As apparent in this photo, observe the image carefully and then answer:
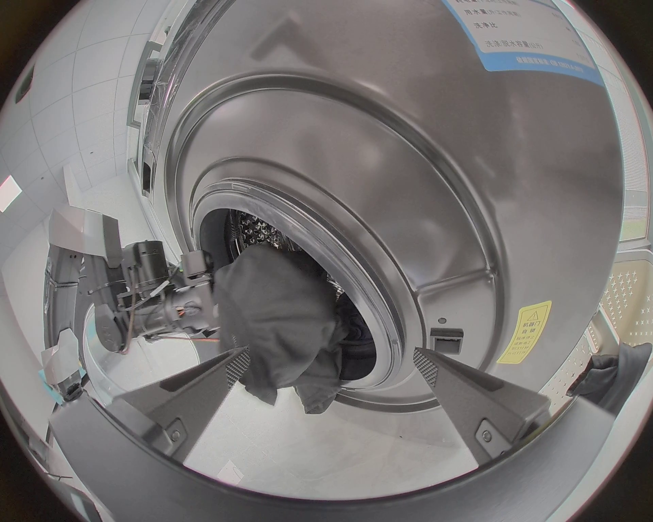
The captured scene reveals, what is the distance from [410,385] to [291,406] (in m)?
0.56

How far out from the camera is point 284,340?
0.523 ft

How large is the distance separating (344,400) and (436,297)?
1.024ft

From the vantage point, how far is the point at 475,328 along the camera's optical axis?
0.08 meters

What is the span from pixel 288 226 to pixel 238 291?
0.303 ft

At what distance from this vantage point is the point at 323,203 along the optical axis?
0.311 feet

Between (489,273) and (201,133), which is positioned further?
(201,133)

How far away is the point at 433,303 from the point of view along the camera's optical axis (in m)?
0.09

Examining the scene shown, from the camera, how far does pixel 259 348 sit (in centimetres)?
15.9

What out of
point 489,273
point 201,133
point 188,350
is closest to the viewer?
point 489,273

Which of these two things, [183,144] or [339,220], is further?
[183,144]

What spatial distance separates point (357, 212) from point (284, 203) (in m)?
0.04

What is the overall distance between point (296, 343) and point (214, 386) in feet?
0.34

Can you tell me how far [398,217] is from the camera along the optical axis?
0.253ft

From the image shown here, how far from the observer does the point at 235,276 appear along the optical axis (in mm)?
159

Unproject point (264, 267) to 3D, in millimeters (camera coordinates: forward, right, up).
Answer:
(156, -56, -7)

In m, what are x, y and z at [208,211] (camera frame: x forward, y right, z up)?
(0.155, -0.119, 0.050)

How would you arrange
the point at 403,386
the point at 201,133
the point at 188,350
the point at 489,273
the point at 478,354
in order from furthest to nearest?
1. the point at 188,350
2. the point at 403,386
3. the point at 201,133
4. the point at 478,354
5. the point at 489,273

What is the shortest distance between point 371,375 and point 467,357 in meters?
0.11

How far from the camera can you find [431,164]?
55 millimetres

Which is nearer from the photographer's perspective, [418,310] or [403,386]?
[418,310]

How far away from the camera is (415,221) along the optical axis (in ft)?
0.24

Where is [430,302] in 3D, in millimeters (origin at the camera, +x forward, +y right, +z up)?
(92, 60, -25)
